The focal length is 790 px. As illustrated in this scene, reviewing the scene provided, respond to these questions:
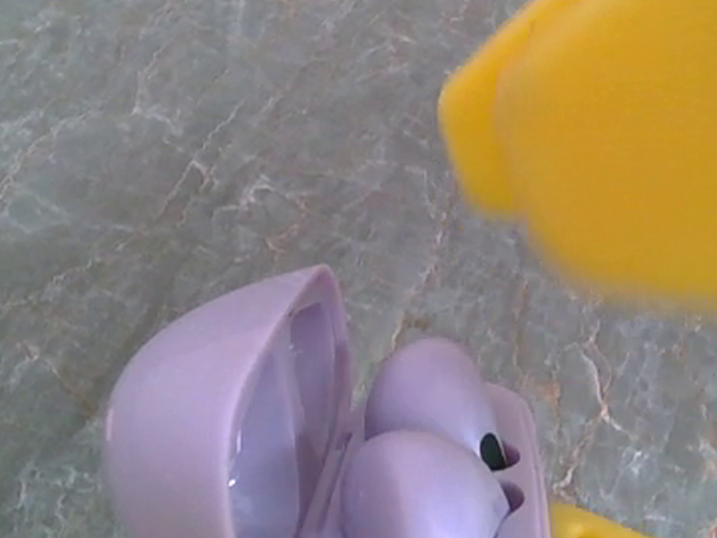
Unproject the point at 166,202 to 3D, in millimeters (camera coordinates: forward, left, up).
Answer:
(358, 85, 30)

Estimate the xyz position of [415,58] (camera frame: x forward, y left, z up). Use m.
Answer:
(0.493, -0.037, 0.133)

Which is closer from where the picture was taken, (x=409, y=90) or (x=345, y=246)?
(x=345, y=246)

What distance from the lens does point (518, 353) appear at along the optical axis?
0.350 metres

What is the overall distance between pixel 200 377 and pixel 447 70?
0.456 m

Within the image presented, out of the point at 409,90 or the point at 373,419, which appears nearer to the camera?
the point at 373,419

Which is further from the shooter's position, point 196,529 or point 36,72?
point 36,72

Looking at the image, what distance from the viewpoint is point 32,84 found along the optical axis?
38.7 centimetres

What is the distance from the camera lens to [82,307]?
310mm

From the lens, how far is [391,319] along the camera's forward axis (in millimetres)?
344

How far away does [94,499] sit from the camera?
26.3cm

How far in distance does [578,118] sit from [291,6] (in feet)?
1.575

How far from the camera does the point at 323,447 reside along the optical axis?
0.279 feet

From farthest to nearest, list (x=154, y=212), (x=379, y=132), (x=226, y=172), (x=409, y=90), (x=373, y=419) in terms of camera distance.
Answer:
(x=409, y=90) → (x=379, y=132) → (x=226, y=172) → (x=154, y=212) → (x=373, y=419)

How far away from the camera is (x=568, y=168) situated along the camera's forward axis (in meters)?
0.048

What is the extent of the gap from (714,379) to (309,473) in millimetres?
344

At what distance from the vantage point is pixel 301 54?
18.25 inches

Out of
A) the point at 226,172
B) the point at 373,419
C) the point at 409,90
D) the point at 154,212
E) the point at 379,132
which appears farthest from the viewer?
the point at 409,90

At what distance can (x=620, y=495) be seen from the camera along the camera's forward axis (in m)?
0.313

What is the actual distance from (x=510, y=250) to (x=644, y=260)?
0.354 meters

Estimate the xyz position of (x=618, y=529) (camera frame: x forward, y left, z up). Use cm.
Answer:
(7.9, -2.7, -2.7)

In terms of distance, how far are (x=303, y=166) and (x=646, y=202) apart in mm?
358

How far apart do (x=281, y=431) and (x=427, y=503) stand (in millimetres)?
21
